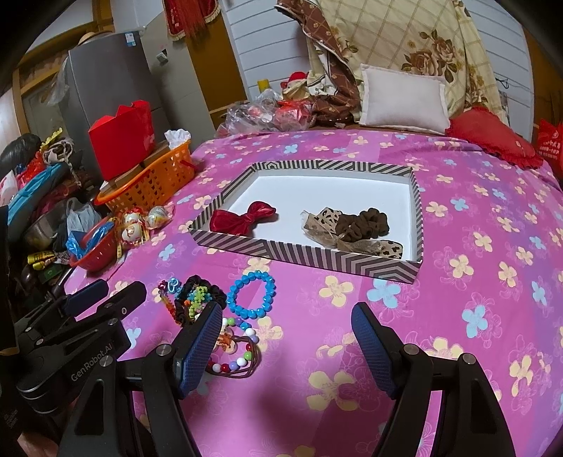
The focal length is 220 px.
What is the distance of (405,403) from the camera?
0.042m

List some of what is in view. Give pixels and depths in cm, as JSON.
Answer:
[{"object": "pink flowered sheet", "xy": [457, 197], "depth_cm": 28.8}, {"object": "white pillow", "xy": [405, 102], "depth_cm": 63.6}]

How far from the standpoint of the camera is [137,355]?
0.692 feet

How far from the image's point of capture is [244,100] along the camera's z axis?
1.100 m

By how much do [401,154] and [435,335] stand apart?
42.3cm

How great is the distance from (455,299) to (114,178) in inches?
27.81

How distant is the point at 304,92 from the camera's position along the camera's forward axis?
0.850 meters

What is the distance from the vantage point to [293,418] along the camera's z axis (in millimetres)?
143

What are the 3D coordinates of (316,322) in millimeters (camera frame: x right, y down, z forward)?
(33, 72, 207)

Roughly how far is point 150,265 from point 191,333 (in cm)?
32.3

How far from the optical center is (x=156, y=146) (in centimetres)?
52.8

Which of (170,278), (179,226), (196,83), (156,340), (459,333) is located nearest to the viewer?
(459,333)

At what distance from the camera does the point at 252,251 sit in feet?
0.938

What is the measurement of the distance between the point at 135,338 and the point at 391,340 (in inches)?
12.07

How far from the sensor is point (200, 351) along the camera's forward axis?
3.11 inches

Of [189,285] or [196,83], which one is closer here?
[189,285]

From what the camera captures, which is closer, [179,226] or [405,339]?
[405,339]

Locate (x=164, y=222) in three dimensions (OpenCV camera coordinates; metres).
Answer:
(-0.259, -0.059, 0.419)
